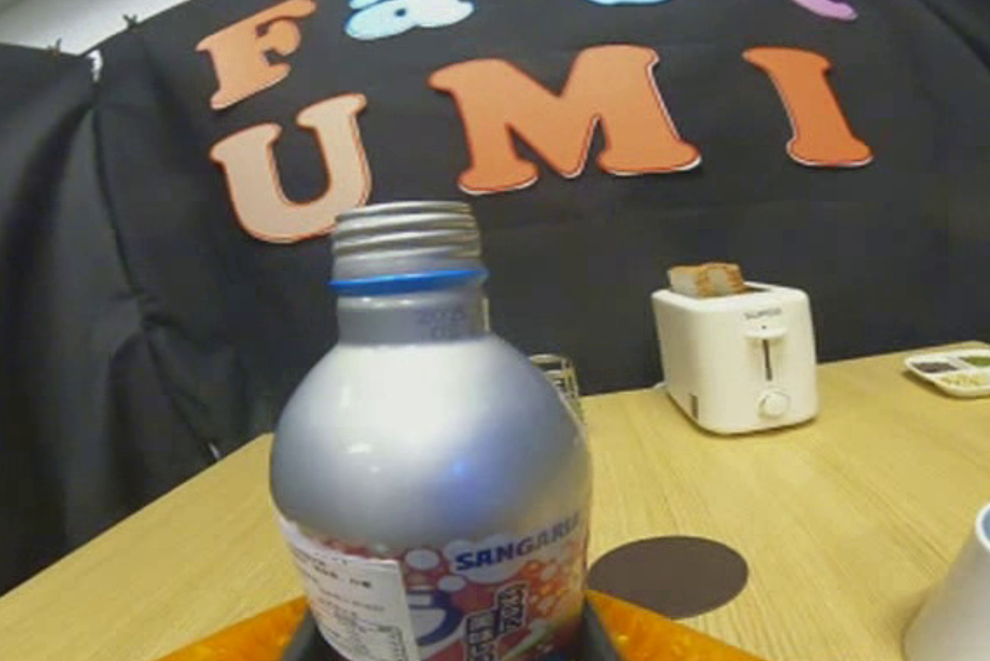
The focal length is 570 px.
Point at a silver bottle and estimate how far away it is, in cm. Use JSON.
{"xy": [430, 451], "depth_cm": 8.9}
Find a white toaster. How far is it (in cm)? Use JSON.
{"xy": [737, 358], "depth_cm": 48.6}
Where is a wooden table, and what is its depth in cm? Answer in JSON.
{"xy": [836, 486], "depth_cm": 35.9}
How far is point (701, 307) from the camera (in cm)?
48.8
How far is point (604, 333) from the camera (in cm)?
88.8
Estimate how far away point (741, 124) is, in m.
0.68
